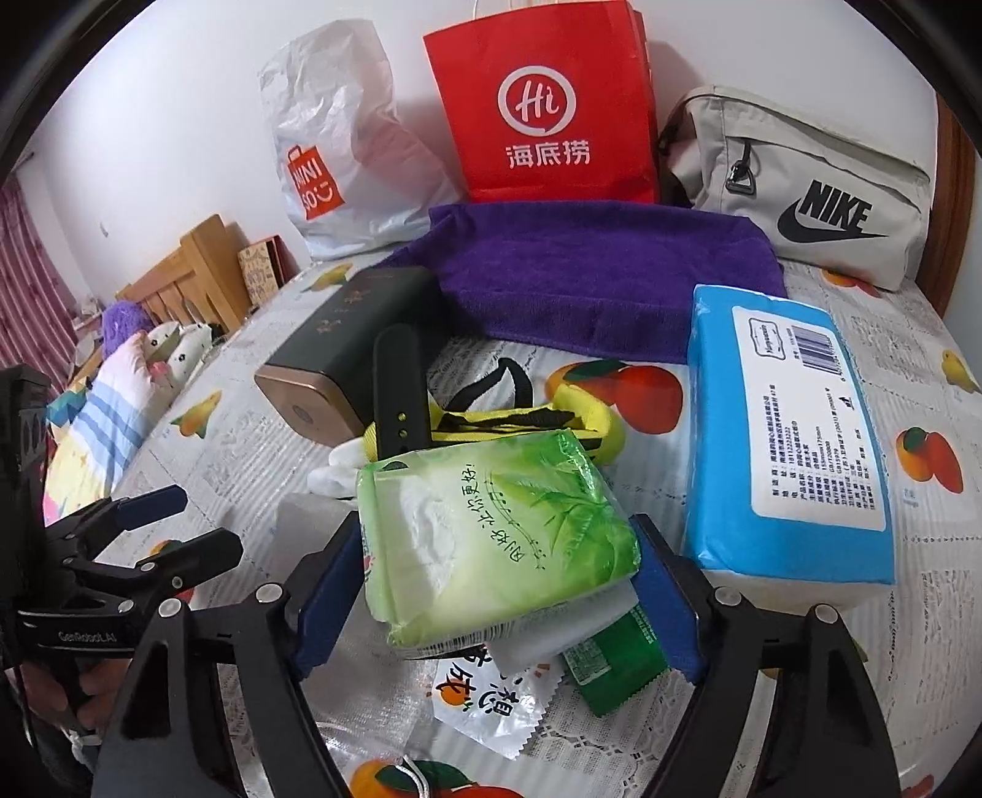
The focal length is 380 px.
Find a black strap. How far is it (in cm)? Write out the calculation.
Pixel: (399, 393)
Edge pixels: (373, 393), (426, 387)
Apparent size = √((426 - 373)² + (393 - 387)²) = 53 px
Physical size ≈ 2.0 cm
Depth = focal length × physical size / apparent size = 380 × 2.0 / 53 = 14.3 cm
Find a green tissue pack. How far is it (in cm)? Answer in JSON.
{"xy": [498, 541], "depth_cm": 9.6}
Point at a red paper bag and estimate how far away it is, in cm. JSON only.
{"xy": [547, 105], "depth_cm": 29.0}
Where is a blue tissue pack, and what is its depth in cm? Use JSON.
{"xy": [792, 442], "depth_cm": 10.8}
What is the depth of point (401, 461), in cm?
10.9
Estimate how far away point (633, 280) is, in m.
0.288
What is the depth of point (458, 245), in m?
0.383
